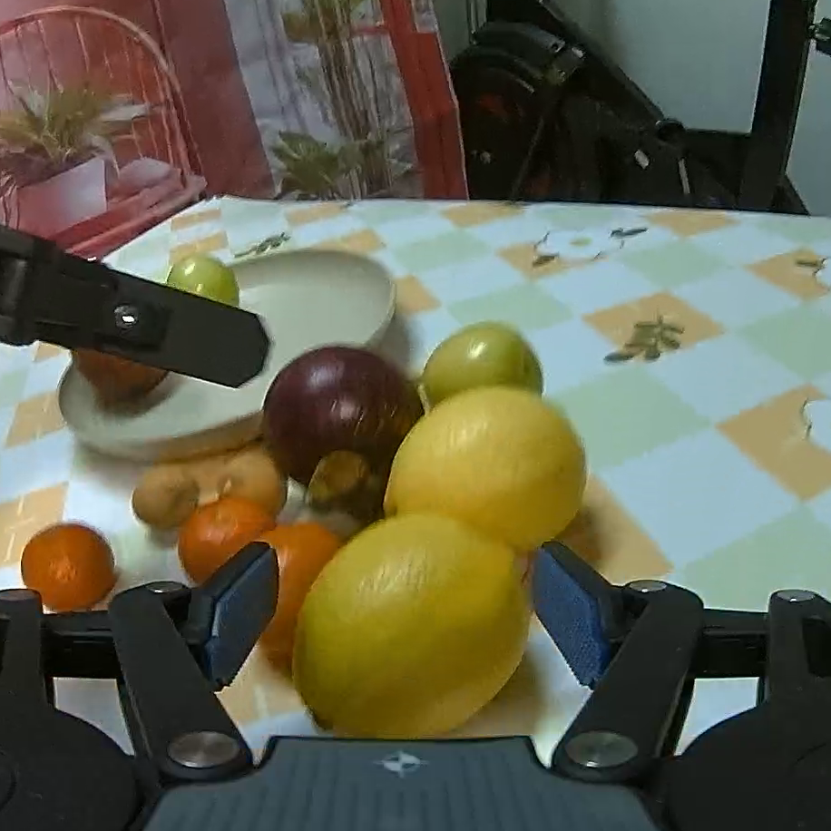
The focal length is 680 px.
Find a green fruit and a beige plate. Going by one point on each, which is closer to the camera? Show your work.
Green fruit: at (483, 353), depth ≈ 24.8 cm
Beige plate: at (312, 296), depth ≈ 39.3 cm
Depths: 24.8 < 39.3
Closer to the camera: green fruit
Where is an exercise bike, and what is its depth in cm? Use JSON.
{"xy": [553, 120], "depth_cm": 111.6}
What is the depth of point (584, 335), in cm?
32.0
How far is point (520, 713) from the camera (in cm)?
16.7
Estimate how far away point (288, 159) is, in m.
1.058
